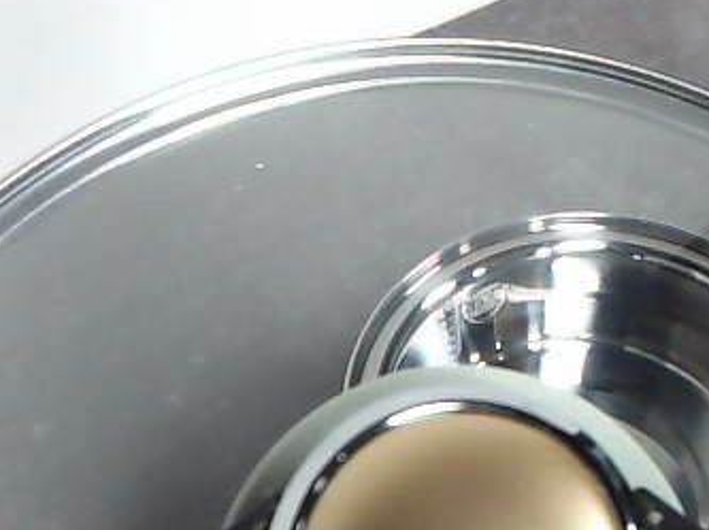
Prompt: what depth is the point at (331, 228) at
(Unit: inches) Round it.
Response: Its depth is about 28 in.

Prompt: Is the point at (233, 181) out past 10 in from the camera?
Response: yes

Prompt: I'd like the distance from the camera to the point at (99, 309). (Unit: inches) Round it.
Response: 27 in, roughly.

